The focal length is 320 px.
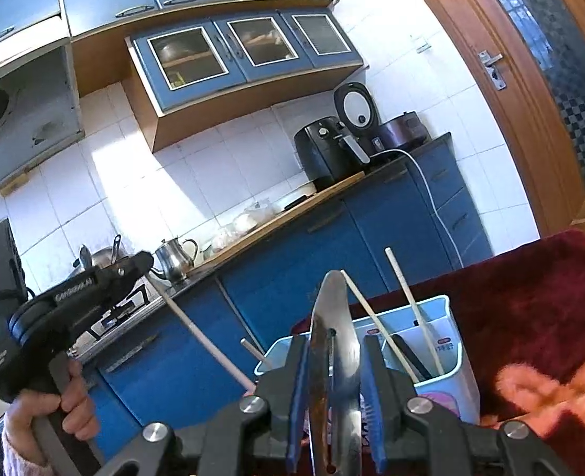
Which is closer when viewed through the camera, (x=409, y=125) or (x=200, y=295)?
(x=200, y=295)

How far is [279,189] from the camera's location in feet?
4.891

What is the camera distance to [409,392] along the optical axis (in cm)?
8.0

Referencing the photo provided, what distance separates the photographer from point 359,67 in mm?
1528

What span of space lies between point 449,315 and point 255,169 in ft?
4.317

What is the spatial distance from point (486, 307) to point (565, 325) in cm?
12.4

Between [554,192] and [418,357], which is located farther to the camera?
[554,192]

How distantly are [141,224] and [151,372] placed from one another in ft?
2.250

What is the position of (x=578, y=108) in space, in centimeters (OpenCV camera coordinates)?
(108.0, -54.4, 79.9)

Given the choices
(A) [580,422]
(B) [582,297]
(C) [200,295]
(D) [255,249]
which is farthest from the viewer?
(D) [255,249]

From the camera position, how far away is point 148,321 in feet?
2.239

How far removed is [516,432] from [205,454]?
2.96 inches

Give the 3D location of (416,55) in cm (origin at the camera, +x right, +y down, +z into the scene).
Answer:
(55.9, -88.8, 127.4)

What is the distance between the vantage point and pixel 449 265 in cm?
123.5

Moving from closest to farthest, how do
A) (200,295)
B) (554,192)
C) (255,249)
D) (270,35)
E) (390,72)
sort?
1. (200,295)
2. (255,249)
3. (554,192)
4. (270,35)
5. (390,72)

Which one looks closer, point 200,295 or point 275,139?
point 200,295

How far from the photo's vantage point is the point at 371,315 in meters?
0.274

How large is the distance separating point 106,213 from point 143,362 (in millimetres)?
709

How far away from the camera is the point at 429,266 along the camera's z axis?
3.827ft

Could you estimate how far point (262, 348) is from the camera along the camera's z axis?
811 millimetres

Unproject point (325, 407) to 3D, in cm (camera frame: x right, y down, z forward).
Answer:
(1.0, 5.8, 9.9)

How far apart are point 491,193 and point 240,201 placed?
1178 millimetres

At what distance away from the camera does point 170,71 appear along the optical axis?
1.011m
